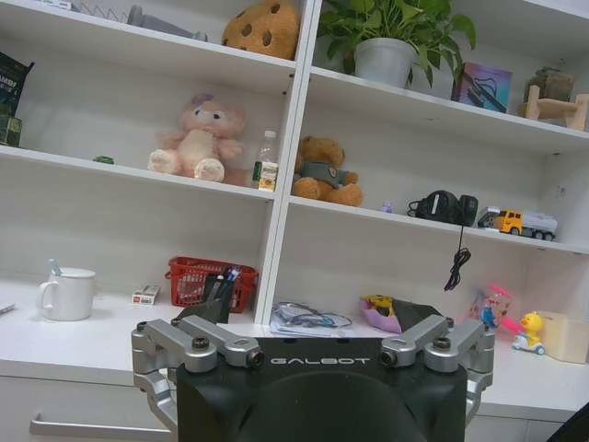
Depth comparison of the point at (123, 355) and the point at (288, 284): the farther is the point at (288, 284).
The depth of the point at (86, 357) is 0.59 m.
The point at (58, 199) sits 1.06 m from the camera.
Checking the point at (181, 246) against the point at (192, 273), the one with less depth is the point at (192, 273).
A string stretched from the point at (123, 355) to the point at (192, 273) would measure 0.35 m.
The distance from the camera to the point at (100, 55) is 1.03 m.
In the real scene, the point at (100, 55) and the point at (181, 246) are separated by 0.60 m, point to point.
